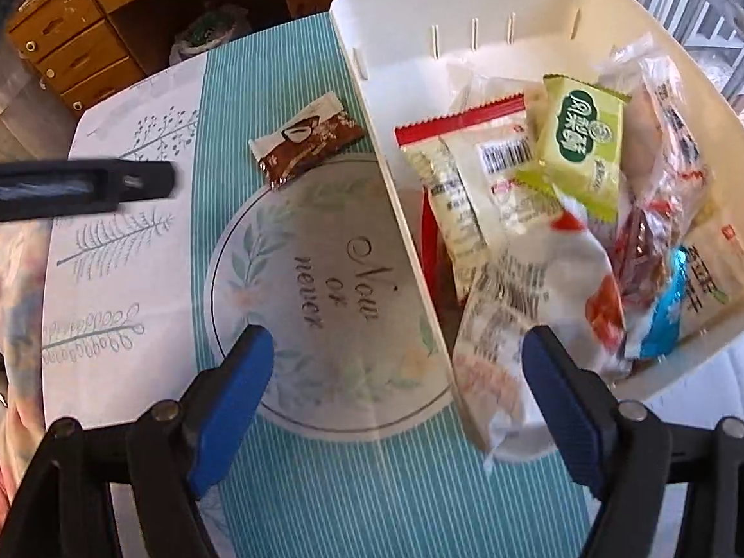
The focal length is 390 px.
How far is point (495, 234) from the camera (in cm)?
17.1
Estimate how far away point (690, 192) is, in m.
0.184
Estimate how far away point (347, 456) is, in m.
0.211
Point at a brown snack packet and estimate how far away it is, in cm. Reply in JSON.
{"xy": [306, 145], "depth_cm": 30.0}
